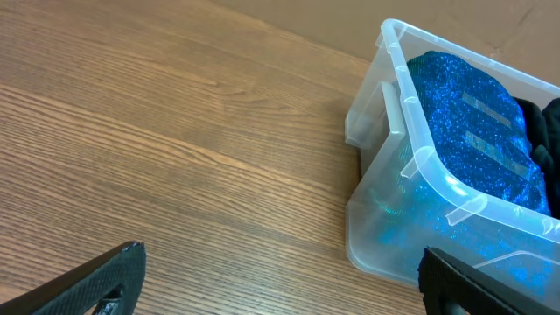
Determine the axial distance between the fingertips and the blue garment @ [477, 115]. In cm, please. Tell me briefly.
About 17.5 cm, forward only.
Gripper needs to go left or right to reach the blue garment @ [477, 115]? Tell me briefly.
I'm going with right.
